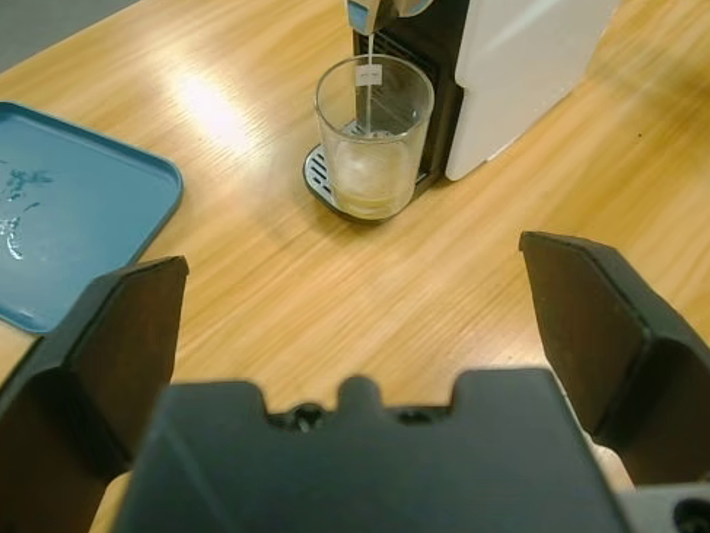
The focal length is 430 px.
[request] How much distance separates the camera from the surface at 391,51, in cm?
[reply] 29 centimeters
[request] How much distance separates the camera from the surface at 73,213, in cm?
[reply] 36 centimeters
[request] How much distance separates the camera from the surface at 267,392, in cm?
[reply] 29 centimeters
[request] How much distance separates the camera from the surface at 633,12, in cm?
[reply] 48 centimeters
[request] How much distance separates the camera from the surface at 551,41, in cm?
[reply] 31 centimeters
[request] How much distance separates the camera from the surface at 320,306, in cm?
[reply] 32 centimeters
